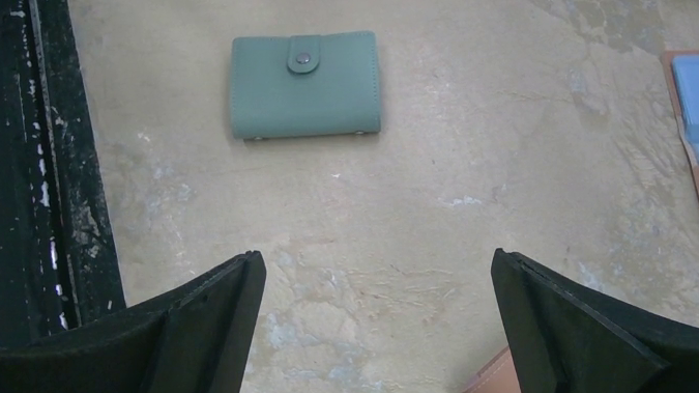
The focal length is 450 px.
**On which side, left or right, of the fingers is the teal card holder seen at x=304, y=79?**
Left

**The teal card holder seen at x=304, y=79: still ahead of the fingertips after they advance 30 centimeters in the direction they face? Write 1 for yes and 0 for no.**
0

